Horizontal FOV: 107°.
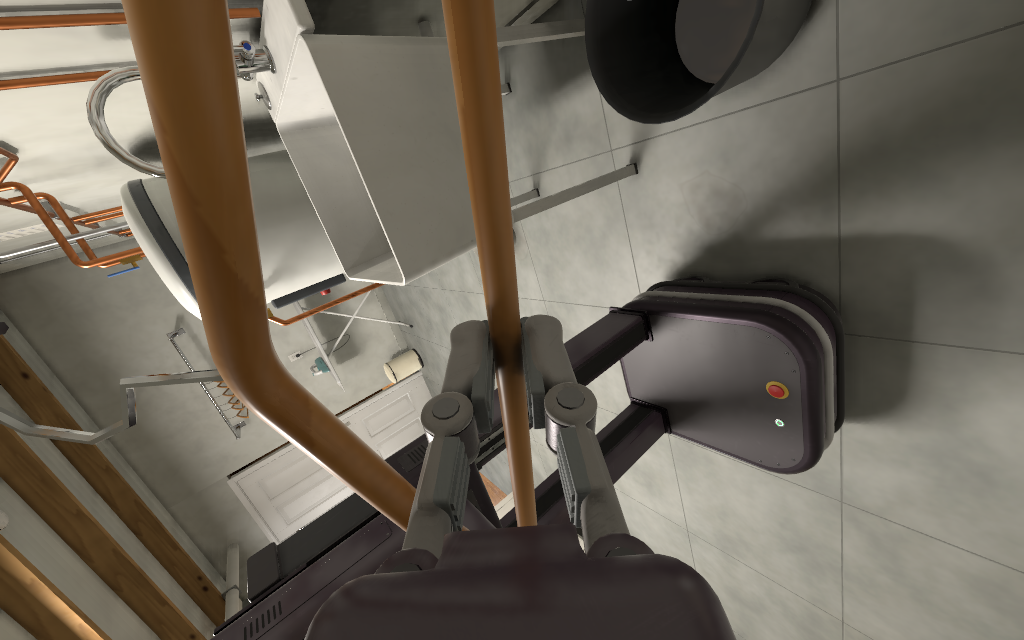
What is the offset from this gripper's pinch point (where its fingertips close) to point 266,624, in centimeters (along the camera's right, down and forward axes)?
(-35.9, 43.5, 44.3)

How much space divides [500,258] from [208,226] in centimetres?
6.8

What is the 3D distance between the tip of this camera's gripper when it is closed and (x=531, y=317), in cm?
1.5

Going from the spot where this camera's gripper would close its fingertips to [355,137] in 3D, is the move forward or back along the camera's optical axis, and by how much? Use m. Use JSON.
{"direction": "forward", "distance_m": 0.618}

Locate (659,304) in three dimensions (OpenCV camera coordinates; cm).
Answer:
(42.1, -4.4, 109.3)

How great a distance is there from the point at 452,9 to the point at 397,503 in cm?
16.8

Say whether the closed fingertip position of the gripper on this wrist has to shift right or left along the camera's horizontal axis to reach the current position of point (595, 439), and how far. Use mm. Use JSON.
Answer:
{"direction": "right", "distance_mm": 21}

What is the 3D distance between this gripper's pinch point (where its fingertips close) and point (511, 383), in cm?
1.0

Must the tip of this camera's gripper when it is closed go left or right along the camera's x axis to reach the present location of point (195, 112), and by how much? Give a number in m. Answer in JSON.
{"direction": "left", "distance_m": 0.061}

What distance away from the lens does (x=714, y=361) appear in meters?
1.016

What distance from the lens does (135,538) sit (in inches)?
110.06

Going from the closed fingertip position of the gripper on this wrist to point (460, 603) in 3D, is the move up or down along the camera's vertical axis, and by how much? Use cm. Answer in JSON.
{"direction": "down", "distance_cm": 2.5}

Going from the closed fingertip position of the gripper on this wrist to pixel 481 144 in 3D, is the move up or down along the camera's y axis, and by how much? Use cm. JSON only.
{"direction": "up", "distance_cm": 5.0}

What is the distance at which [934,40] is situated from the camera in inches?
26.94

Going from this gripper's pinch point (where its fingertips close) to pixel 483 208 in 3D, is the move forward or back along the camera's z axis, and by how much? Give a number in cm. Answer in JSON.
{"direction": "back", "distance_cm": 2.9}

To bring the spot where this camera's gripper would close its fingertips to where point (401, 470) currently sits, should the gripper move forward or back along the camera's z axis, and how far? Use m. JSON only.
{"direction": "forward", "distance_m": 0.642}

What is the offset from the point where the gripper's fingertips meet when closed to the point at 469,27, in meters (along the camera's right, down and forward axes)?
(-0.007, -0.066, -0.049)

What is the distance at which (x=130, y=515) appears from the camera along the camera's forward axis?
9.125ft

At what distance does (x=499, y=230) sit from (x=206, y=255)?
7.0cm

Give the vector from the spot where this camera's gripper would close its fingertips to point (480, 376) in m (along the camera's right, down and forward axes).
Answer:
(-0.007, 0.003, -0.016)
